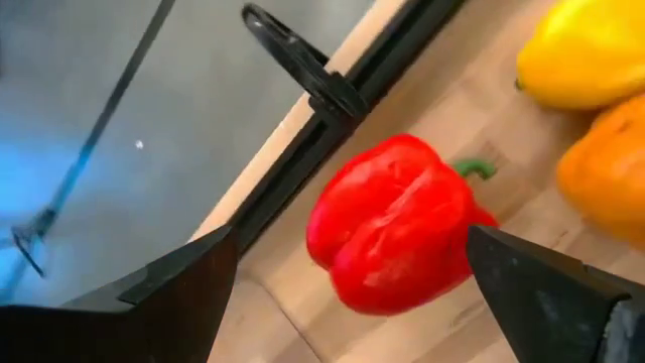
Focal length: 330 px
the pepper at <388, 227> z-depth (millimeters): 133
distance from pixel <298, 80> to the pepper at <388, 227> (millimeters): 99
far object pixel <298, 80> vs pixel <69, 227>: pixel <69, 227>
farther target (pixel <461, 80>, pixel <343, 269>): pixel <461, 80>
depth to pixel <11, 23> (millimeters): 1835
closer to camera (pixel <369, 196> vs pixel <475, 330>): pixel <369, 196>
